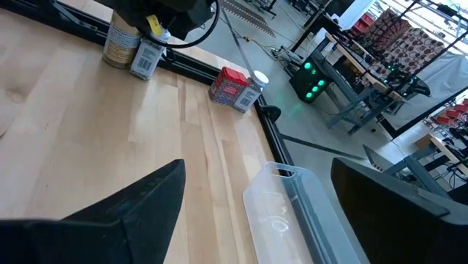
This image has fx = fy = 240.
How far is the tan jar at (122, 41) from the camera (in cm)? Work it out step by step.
Real size ~ 5.5 cm
Endpoints: (107, 37), (137, 45)
Size in the image = sqrt((137 - 107)**2 + (45 - 37)**2) = 31 px
Depth = focal length * real size / size in the image = 240 * 5.5 / 31 = 42.6 cm
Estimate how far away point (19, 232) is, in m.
0.036
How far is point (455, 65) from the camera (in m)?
3.424
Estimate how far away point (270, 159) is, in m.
0.563
